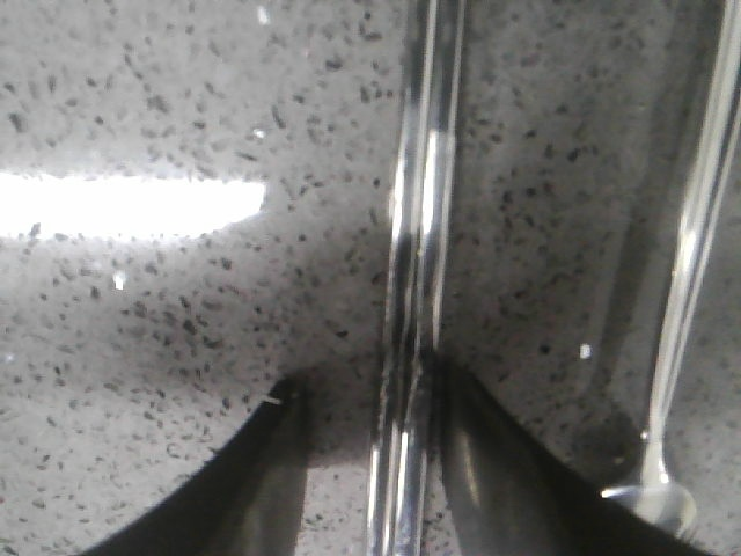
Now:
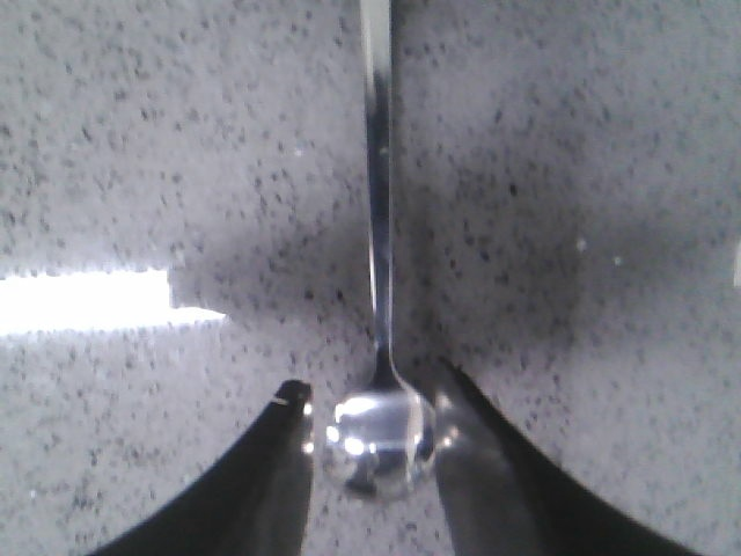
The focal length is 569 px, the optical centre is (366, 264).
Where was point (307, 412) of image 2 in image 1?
on the gripper
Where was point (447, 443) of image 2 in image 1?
on the gripper
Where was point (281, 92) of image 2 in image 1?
[570, 68]
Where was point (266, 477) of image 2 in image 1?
on the gripper
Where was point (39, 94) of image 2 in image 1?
[215, 48]
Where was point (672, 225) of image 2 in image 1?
out of view
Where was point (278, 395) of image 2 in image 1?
on the gripper
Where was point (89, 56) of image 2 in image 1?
out of view
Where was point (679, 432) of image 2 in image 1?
out of view
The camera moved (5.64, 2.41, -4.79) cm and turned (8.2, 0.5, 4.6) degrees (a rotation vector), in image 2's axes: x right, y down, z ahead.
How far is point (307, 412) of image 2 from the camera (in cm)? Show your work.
Same point in image 1: it moves with the camera, so can't triangulate
Depth by eye ~ 10.6 cm
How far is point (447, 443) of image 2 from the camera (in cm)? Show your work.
Same point in image 1: it moves with the camera, so can't triangulate
Depth by eye ~ 10.6 cm
